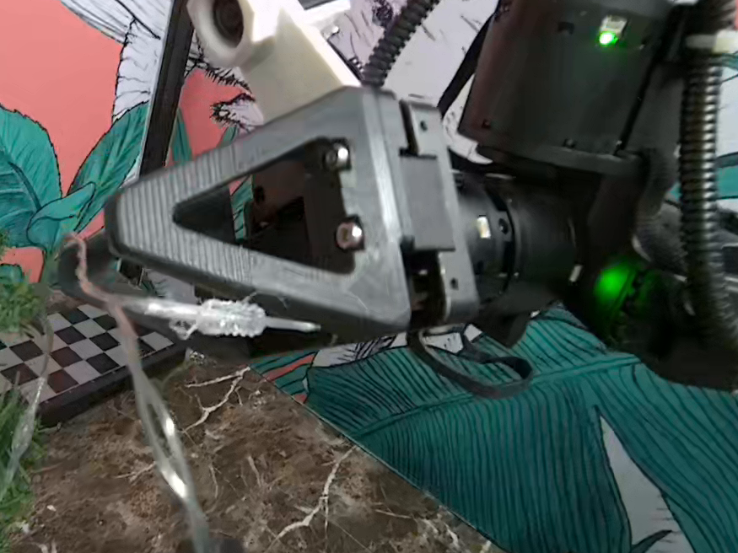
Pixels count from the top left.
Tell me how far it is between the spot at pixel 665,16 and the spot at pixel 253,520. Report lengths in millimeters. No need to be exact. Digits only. 519
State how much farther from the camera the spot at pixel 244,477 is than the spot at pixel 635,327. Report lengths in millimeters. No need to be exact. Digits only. 369
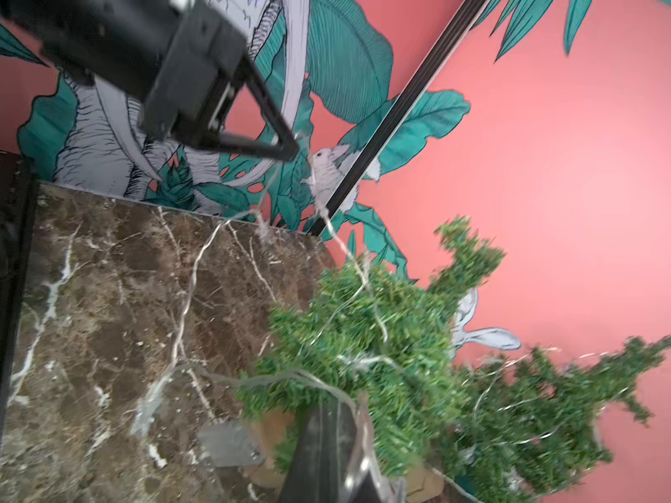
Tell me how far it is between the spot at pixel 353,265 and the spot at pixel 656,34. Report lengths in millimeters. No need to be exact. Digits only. 687
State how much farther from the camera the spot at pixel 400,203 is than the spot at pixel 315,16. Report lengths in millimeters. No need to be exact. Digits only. 259
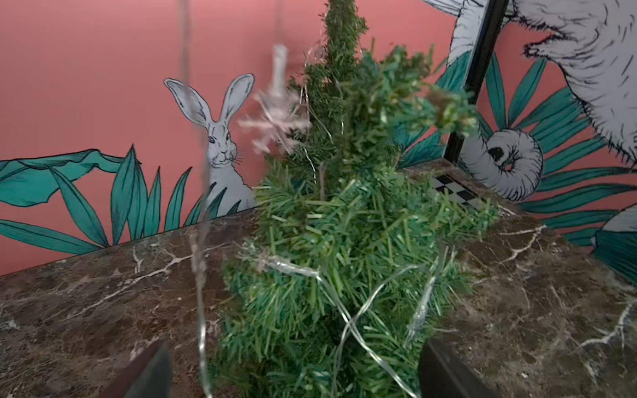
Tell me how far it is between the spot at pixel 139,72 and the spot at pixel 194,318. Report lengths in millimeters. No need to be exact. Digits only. 394
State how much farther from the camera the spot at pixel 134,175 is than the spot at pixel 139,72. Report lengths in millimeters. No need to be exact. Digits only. 82
